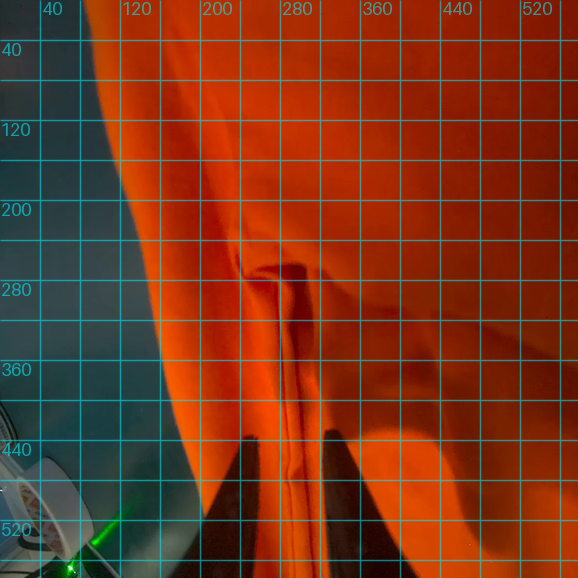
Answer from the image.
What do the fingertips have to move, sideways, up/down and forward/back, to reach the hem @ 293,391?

0.5cm to the right / 0.9cm up / 1.6cm forward

